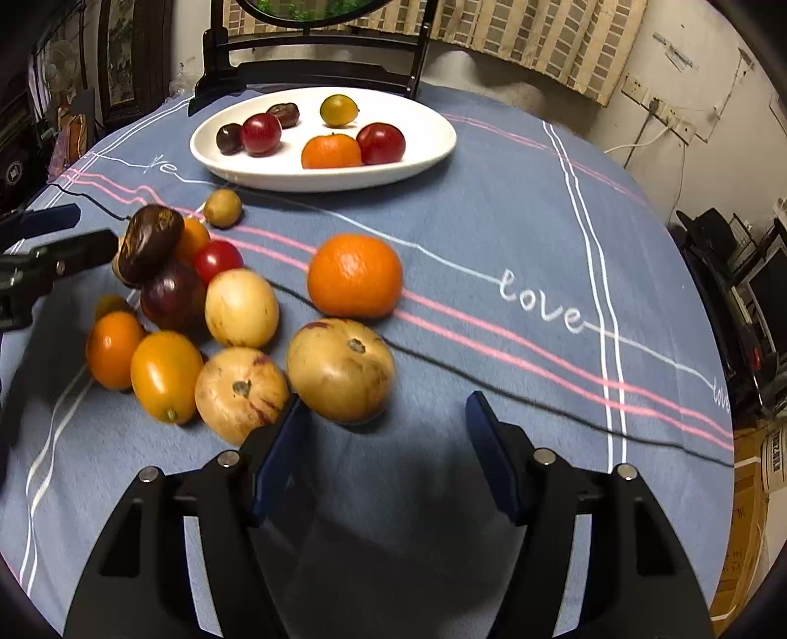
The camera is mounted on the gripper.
Question: closest to cam between the white oval plate and the red fruit near (x=260, y=134)?
Answer: The red fruit.

Question: Give me the width of the brownish-yellow fruit near (x=340, y=364), please. A rough figure will do. Don't use digits.
Answer: Four centimetres.

Question: Tell me the distance from the viewpoint to the brownish-yellow fruit near (x=340, y=364). A rough figure will do. Don't use digits.
Answer: Ten centimetres.

